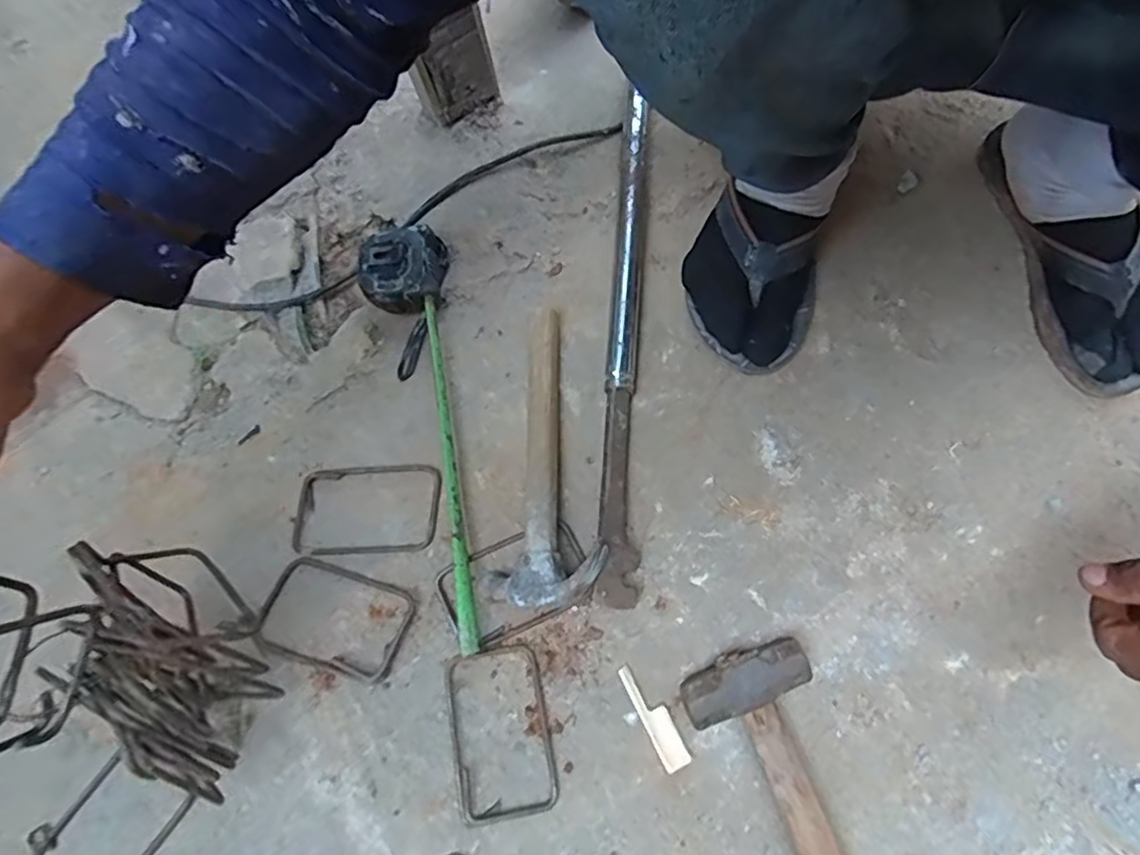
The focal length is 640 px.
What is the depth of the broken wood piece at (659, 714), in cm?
48.8
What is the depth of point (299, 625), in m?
0.502
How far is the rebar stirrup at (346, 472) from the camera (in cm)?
53.9
